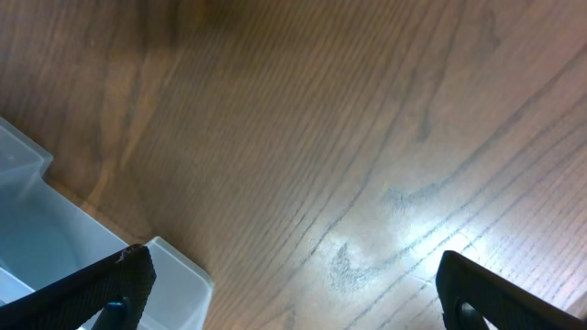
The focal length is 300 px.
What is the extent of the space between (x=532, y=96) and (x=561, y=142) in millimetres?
41

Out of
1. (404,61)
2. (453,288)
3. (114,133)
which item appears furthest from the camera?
(114,133)

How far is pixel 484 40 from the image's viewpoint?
0.197 metres

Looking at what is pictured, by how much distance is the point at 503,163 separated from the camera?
21.5cm

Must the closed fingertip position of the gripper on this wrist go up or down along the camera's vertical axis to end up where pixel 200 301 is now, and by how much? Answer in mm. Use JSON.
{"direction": "down", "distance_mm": 83}

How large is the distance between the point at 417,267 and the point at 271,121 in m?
0.164

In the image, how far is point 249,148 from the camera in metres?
0.224

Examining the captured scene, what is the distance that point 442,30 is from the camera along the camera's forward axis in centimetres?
19.7

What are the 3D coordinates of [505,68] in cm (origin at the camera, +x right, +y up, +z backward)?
(14.6, 6.5, -20.0)

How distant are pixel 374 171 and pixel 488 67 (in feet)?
0.341

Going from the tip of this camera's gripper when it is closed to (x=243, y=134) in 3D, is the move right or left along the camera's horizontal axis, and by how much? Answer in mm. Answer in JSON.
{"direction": "left", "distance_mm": 35}

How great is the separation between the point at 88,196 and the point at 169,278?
0.309 ft

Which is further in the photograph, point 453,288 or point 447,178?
point 447,178

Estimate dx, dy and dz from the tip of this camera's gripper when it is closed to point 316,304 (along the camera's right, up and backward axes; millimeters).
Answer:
(22, -85, -157)

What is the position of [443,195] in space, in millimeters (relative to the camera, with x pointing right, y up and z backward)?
(115, -24, -223)

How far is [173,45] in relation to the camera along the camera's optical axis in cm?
21.0

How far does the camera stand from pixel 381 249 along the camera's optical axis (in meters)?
0.237

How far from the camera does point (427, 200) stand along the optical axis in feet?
0.738

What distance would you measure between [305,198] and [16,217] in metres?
0.229

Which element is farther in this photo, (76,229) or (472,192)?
(76,229)

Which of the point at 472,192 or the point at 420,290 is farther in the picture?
the point at 420,290

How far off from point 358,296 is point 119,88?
0.249m

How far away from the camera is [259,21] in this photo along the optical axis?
20.3 centimetres

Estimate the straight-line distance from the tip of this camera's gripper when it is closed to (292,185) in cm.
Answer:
13.5

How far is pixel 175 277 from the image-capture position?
0.249 meters

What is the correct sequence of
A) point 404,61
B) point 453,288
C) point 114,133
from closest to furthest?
point 453,288, point 404,61, point 114,133

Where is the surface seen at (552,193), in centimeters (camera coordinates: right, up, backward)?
(19.4, -2.2, -21.8)
